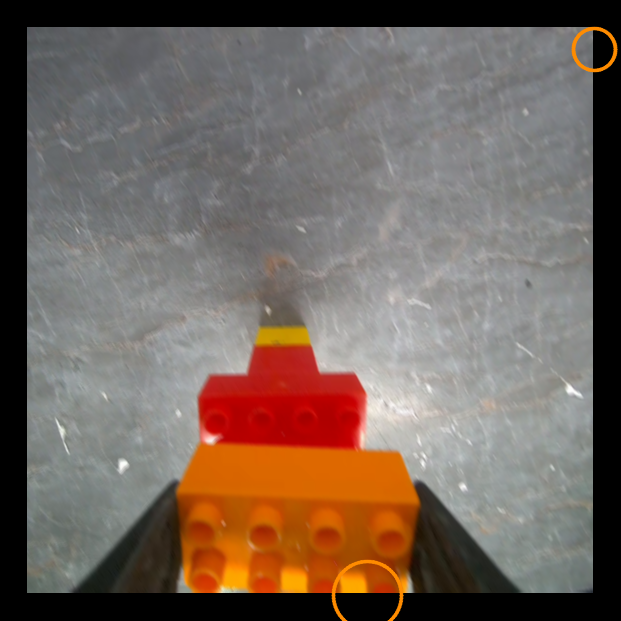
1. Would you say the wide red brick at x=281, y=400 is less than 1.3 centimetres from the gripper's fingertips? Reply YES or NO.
NO
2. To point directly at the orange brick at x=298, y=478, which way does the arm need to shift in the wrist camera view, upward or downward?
Up
